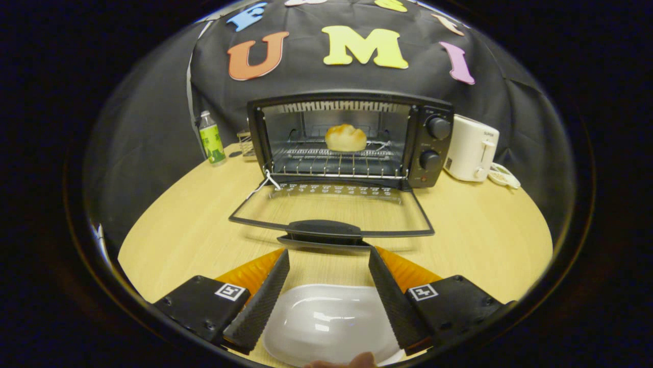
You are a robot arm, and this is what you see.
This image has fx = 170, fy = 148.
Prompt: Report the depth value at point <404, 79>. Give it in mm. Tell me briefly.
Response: The z-distance from the camera to point <404, 79> is 469 millimeters.

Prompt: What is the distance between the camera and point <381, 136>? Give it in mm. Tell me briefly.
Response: Point <381, 136> has a depth from the camera of 409 millimeters.

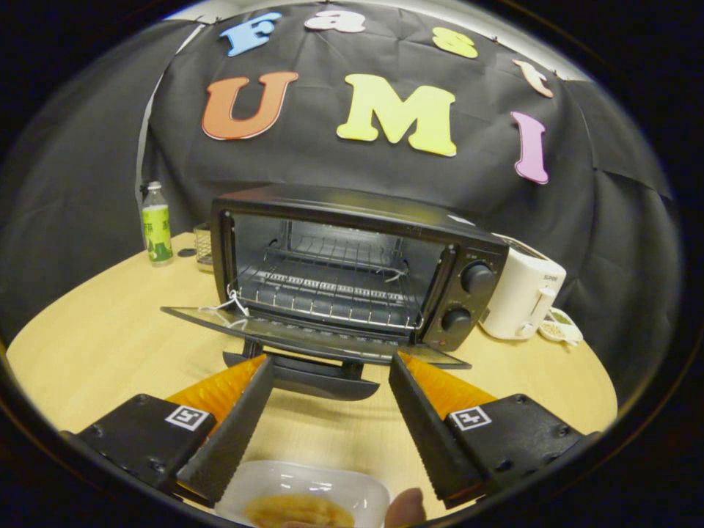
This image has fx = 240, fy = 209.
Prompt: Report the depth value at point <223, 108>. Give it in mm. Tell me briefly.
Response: The z-distance from the camera to point <223, 108> is 508 millimeters.

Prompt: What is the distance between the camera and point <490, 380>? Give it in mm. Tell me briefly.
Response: Point <490, 380> has a depth from the camera of 252 millimeters.

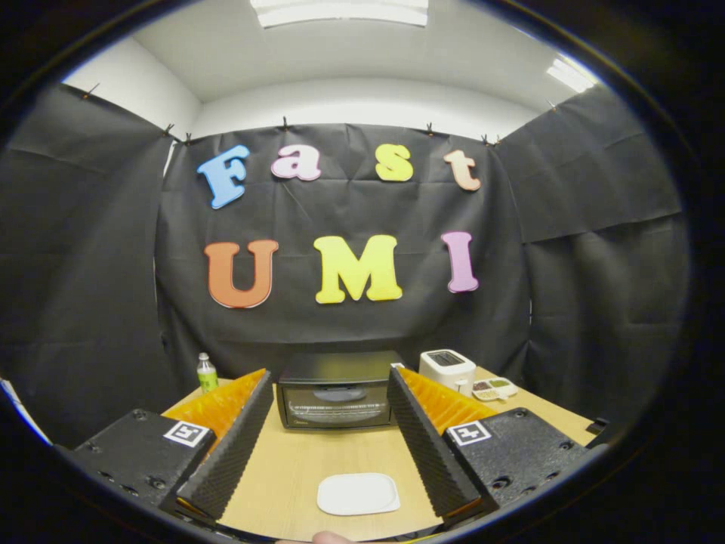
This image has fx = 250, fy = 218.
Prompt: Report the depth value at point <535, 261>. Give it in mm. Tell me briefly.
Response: The z-distance from the camera to point <535, 261> is 1046 millimeters.

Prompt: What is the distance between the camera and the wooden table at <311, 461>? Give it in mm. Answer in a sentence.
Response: The wooden table at <311, 461> has a depth from the camera of 375 millimeters.

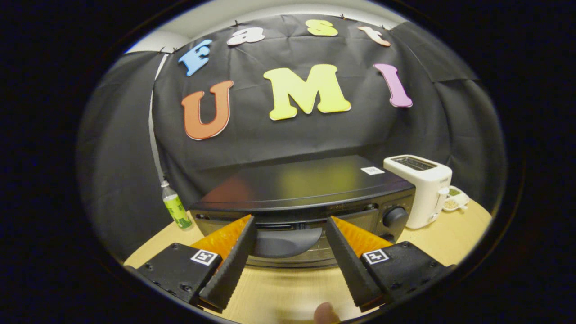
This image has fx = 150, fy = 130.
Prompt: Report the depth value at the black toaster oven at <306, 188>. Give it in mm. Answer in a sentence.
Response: The z-distance from the camera to the black toaster oven at <306, 188> is 197 millimeters.

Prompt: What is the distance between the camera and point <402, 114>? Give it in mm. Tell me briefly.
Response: Point <402, 114> has a depth from the camera of 509 millimeters.

